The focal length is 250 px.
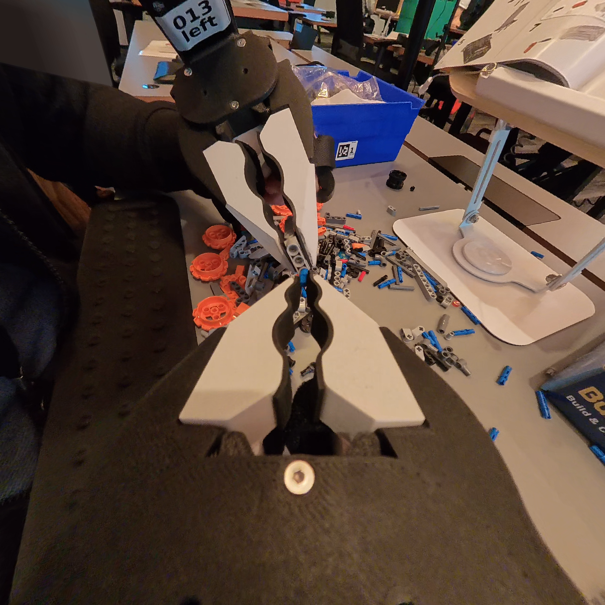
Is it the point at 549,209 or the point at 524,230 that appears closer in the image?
the point at 524,230

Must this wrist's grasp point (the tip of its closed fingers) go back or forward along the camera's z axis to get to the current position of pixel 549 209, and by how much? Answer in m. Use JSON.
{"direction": "forward", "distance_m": 0.306}

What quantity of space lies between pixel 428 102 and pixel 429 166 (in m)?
2.90

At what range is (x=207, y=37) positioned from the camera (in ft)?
0.53

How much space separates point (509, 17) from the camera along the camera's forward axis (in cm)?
25.4

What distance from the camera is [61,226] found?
268mm

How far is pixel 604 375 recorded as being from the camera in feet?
0.62

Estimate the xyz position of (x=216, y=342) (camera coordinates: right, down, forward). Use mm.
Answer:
(-29, 14, 87)

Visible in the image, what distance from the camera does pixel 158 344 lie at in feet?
0.69

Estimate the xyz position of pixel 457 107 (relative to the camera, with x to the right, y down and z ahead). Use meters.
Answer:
(1.399, -1.760, 2.293)

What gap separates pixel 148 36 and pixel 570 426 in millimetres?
1549

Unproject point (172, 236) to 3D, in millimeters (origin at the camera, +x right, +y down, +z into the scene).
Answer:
(-152, -77, 297)

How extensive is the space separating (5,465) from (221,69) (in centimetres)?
28.3

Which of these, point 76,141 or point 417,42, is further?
point 417,42

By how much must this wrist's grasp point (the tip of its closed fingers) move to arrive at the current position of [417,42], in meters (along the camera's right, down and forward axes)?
(0.366, -0.815, 0.657)

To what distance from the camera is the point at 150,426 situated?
0.202 feet

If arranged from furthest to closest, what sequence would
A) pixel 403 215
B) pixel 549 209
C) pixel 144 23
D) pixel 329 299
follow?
1. pixel 144 23
2. pixel 549 209
3. pixel 403 215
4. pixel 329 299

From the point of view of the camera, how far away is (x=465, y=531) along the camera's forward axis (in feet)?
0.14

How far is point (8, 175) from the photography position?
19.8cm

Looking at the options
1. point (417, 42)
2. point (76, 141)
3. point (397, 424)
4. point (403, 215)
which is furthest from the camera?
point (417, 42)

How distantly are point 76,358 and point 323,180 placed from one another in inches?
9.15

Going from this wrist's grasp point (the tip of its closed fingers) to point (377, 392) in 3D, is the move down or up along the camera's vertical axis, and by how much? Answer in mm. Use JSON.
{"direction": "down", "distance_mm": 40}

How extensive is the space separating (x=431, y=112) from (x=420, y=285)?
123.20 inches

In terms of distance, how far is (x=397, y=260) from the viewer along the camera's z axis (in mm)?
325

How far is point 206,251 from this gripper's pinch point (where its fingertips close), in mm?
202

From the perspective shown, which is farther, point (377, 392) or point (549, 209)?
point (549, 209)

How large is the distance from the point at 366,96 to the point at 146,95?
1.520 ft
